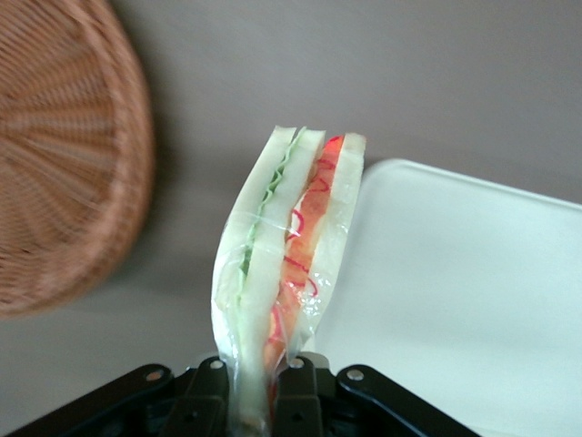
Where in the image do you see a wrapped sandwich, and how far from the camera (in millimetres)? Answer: (285, 263), 136 millimetres
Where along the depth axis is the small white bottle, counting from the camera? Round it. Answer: I can't find the small white bottle in this picture.
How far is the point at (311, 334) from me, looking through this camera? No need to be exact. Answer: 132 millimetres
